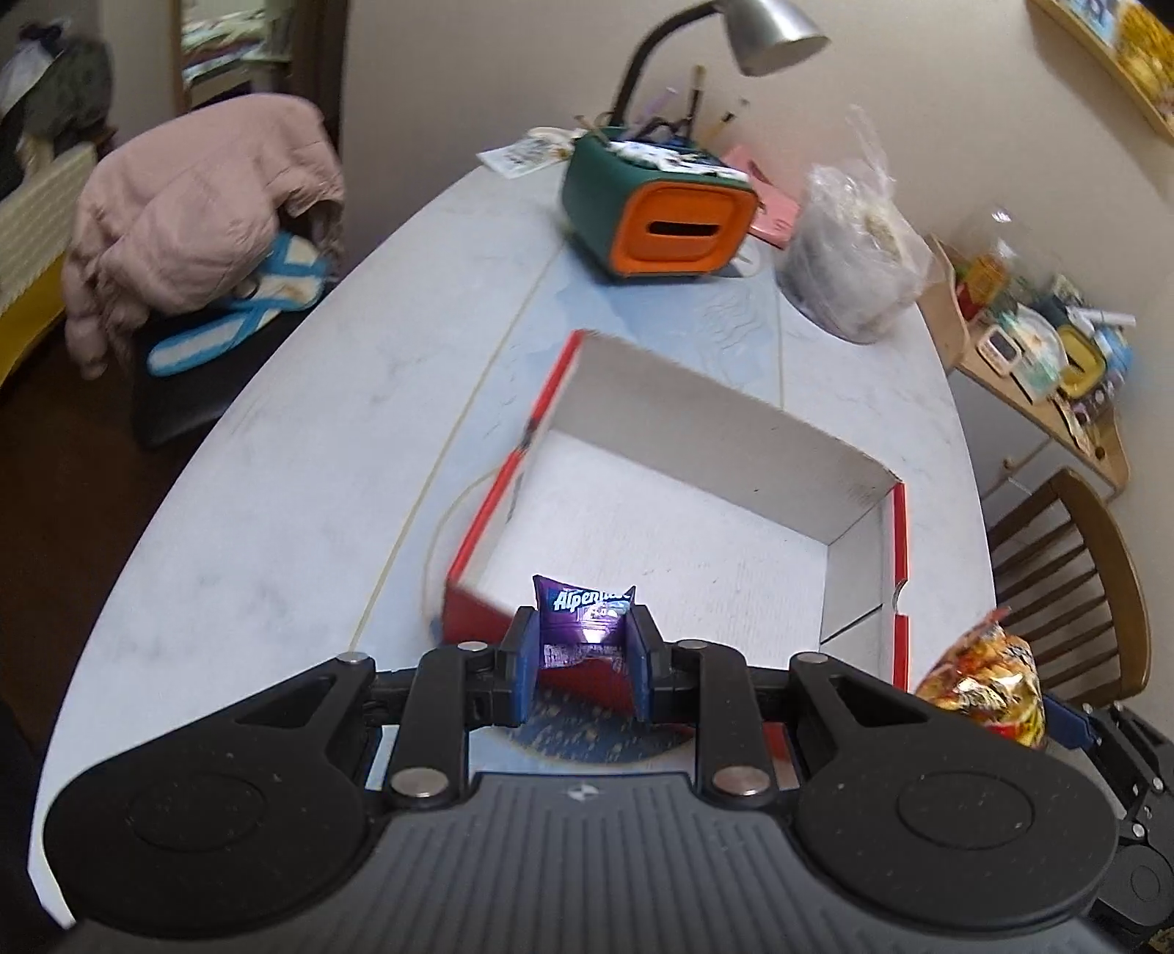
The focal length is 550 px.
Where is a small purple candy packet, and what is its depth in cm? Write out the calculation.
Position in the image: (580, 624)
Endpoints: (575, 663), (584, 588)
Apparent size = √((584 − 575)² + (663 − 588)²) = 76 px
True size ≈ 2.2 cm
Distance = focal length × true size / apparent size = 550 × 2.2 / 76 = 15.9 cm
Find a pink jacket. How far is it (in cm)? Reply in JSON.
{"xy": [177, 213], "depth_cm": 61.8}
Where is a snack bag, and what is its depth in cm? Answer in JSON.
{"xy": [984, 677], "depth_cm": 16.9}
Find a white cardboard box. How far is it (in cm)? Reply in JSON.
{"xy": [756, 534], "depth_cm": 44.7}
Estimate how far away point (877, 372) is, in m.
0.650
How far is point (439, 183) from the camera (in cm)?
104.1
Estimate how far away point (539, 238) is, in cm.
61.3
